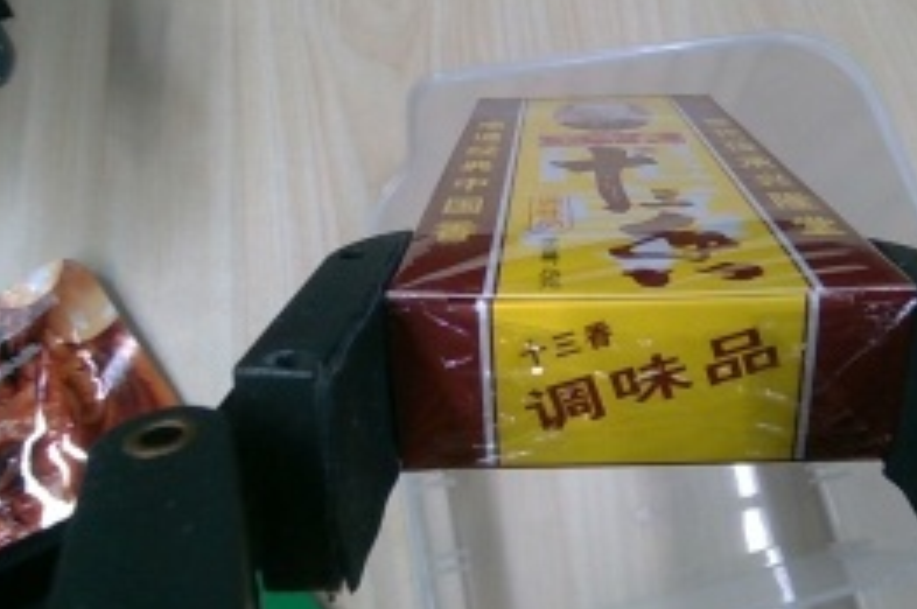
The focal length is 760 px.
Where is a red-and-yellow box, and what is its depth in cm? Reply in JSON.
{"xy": [649, 313], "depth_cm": 8.0}
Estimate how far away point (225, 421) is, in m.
0.07
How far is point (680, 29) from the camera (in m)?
0.32
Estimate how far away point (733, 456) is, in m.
0.09
